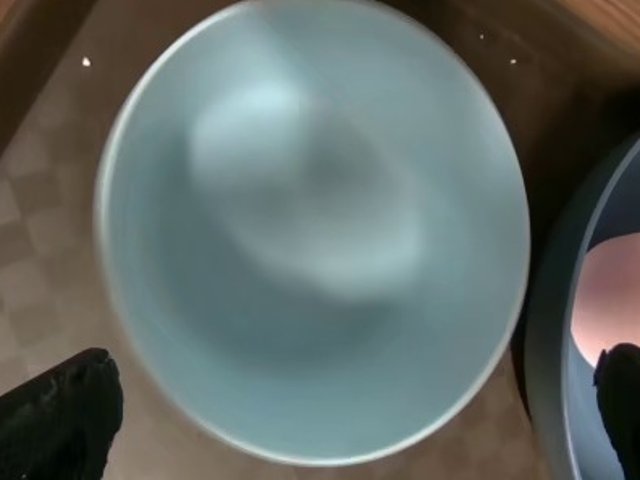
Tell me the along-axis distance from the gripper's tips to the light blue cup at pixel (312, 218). It's 7.6cm.
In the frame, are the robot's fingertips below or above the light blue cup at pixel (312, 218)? In the frame, the robot's fingertips are below the light blue cup at pixel (312, 218).
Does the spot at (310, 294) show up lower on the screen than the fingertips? No.
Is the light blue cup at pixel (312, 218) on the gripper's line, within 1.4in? Yes
